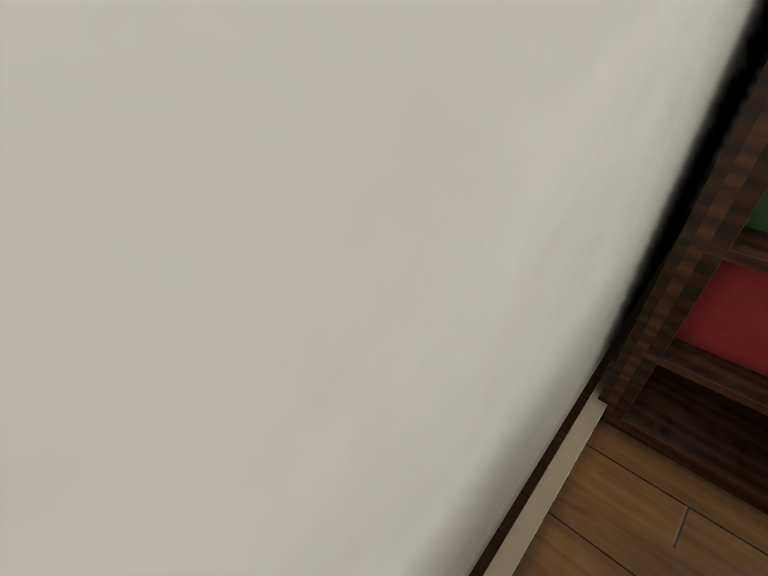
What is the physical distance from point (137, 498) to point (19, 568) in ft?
0.083

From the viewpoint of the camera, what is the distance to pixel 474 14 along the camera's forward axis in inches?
5.26

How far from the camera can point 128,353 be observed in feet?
0.304

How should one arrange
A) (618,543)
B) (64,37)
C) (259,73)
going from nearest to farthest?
(64,37) < (259,73) < (618,543)

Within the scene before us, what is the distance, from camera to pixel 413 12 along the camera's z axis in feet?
0.373

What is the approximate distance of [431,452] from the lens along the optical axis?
0.311 meters

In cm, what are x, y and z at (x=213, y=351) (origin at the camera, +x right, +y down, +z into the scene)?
(-4.6, 1.7, 11.1)

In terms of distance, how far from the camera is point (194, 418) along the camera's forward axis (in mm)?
116

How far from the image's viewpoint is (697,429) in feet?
3.803

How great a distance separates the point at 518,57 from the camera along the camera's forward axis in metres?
0.166

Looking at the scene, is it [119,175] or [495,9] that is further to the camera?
[495,9]

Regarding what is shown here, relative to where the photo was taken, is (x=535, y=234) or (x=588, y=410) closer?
(x=535, y=234)

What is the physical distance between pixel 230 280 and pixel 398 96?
73mm

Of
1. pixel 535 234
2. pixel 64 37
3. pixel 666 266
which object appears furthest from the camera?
pixel 666 266

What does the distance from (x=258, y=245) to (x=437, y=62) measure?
81mm

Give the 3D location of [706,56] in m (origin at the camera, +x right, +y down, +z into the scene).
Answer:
(0.379, -0.272, 0.484)

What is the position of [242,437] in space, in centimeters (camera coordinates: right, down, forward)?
(-4.6, 4.9, 13.5)

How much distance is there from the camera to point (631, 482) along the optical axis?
113.6 cm

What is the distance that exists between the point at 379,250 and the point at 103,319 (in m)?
0.088

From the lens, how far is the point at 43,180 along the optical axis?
0.224 ft

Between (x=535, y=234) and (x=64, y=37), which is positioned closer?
(x=64, y=37)

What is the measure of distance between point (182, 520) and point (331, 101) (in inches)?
5.26

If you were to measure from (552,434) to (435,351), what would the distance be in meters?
1.090
